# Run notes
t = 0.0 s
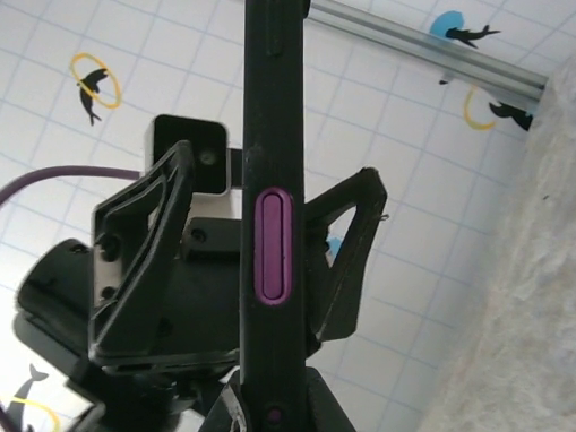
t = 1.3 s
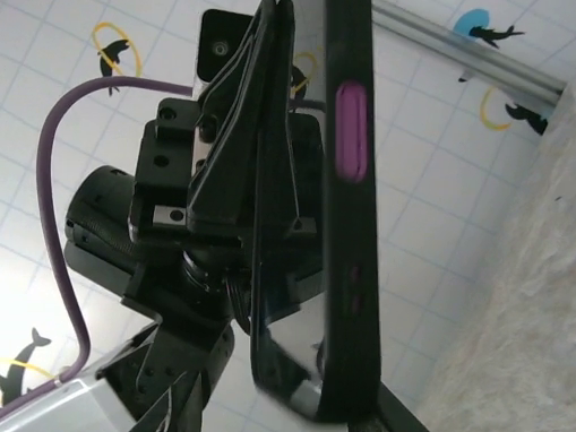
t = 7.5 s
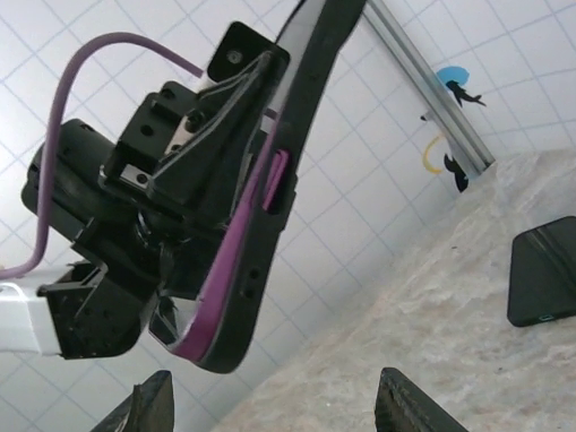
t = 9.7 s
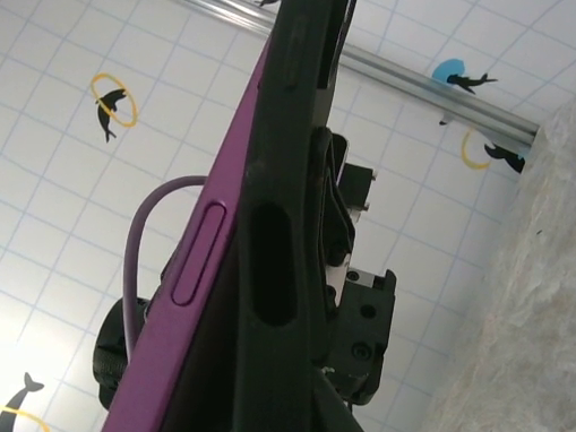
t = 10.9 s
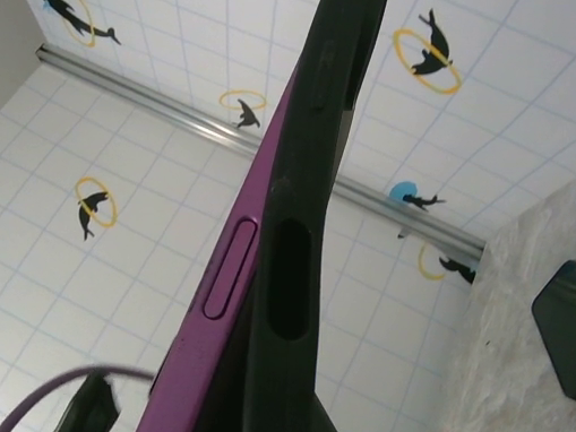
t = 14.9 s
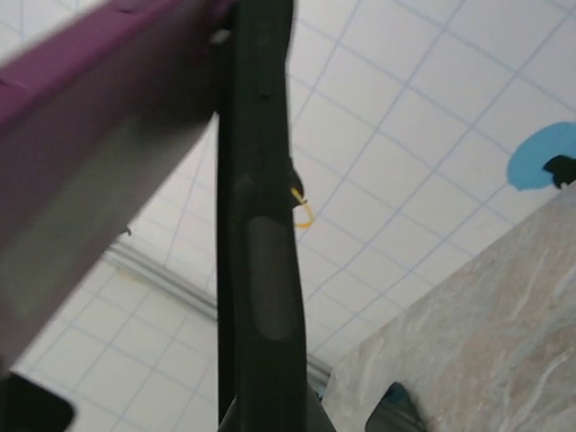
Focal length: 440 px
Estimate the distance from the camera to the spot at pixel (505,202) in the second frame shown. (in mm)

Approx. 722 millimetres

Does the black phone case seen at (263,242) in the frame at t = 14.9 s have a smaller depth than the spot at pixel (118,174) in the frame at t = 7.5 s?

Yes

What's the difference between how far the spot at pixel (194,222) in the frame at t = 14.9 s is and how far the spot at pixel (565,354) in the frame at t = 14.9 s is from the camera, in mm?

Approx. 399 millimetres

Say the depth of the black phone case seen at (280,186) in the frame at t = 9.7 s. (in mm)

Approx. 69 millimetres

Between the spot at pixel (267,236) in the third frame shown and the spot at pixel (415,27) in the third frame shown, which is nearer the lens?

The spot at pixel (267,236) in the third frame shown

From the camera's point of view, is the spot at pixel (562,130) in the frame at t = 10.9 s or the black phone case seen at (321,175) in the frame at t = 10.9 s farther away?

The spot at pixel (562,130) in the frame at t = 10.9 s

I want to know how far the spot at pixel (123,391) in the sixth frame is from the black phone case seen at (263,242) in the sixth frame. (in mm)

Approx. 750 millimetres

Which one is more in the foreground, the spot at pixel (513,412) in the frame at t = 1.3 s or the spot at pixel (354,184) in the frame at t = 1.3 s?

The spot at pixel (354,184) in the frame at t = 1.3 s

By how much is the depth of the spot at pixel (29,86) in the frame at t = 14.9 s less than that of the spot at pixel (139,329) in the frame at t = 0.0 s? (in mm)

95 millimetres

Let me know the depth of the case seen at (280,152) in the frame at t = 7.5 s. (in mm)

Approx. 120 millimetres

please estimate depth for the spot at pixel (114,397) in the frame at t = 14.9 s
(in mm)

Approx. 696 millimetres

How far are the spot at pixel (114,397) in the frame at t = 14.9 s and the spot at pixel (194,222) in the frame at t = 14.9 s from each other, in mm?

Approx. 314 millimetres

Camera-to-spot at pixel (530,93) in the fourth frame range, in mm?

Approx. 692 millimetres

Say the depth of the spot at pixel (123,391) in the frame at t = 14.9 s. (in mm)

Approx. 707 millimetres

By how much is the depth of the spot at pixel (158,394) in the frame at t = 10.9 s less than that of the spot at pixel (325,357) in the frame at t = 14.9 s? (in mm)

773 millimetres

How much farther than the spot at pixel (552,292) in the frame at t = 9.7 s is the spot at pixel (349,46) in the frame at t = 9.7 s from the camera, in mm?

Approx. 289 millimetres

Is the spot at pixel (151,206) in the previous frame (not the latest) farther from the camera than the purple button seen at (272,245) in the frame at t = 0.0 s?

Yes

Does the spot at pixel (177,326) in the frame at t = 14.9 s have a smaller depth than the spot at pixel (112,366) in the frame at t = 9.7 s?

No

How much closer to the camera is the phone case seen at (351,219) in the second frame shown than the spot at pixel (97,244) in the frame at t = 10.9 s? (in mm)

694 millimetres

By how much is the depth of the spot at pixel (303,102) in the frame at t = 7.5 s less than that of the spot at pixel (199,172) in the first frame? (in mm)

109 millimetres

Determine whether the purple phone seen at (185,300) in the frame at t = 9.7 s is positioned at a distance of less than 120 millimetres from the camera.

Yes

